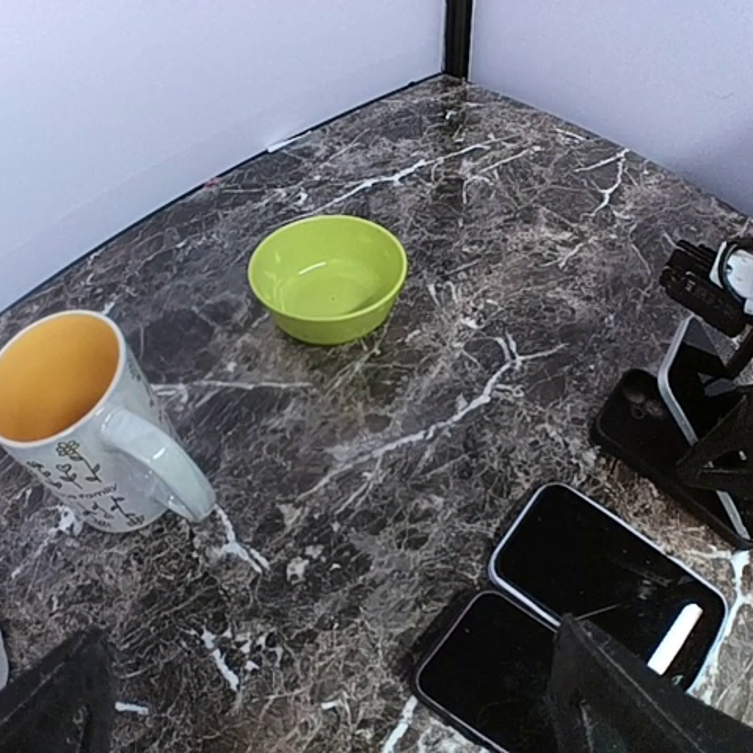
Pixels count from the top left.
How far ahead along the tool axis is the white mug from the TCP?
21.0 cm.

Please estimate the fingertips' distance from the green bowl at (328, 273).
35.9 cm.

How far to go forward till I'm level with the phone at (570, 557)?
14.9 cm.

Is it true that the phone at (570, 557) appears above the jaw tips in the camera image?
Yes.

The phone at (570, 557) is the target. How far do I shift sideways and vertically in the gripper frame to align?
Right: 14.0 cm / down: 11.9 cm.

